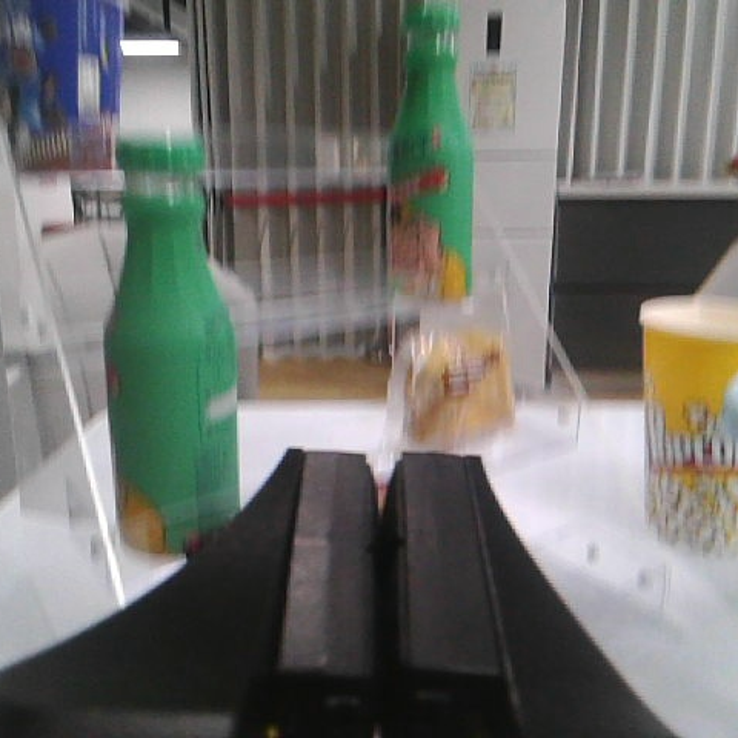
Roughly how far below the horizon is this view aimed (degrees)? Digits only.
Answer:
16
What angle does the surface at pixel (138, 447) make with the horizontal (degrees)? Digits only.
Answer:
86
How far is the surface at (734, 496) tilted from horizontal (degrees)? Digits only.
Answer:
86
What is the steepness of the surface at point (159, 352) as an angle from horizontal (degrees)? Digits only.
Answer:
85
